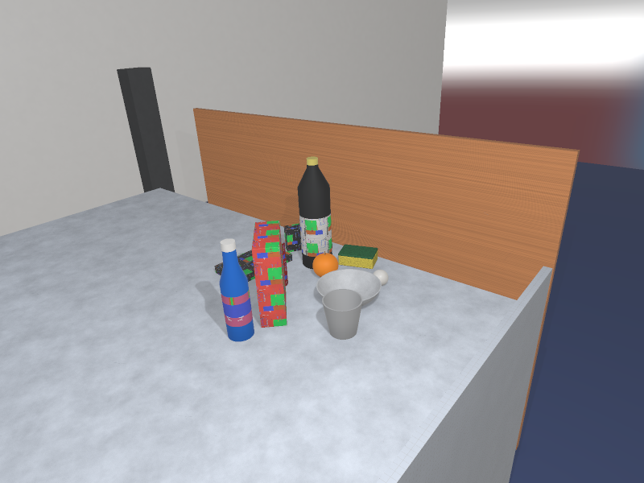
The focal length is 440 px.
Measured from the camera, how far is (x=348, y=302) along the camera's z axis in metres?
1.00

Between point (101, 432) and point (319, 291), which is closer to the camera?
point (101, 432)

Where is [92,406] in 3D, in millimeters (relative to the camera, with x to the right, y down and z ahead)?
(-425, 307, 822)

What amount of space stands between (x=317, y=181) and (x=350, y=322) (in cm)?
40.5

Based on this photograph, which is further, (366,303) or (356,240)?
(356,240)

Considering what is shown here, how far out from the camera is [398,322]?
1019 millimetres

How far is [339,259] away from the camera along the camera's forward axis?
1272mm

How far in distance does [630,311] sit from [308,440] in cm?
221.0

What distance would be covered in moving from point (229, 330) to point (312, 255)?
0.36m

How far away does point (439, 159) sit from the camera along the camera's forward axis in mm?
1351

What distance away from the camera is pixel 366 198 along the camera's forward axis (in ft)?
5.21

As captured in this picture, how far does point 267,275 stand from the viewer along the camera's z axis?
966mm

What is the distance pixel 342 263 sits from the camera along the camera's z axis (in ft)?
4.18

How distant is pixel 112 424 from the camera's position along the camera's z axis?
0.78 m

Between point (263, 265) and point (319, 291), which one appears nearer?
point (263, 265)

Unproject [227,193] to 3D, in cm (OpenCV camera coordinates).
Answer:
(-45.4, -23.0, 212.6)

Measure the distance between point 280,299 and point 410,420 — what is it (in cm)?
38.1

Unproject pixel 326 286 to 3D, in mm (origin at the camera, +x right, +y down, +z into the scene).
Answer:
(11, 114, 1134)

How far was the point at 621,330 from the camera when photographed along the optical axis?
6.968ft

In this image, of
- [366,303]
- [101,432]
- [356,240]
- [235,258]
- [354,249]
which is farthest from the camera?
[356,240]

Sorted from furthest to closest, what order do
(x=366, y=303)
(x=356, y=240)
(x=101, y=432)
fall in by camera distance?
(x=356, y=240) > (x=366, y=303) > (x=101, y=432)

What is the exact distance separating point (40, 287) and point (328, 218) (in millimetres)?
824

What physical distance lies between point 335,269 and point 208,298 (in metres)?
0.34
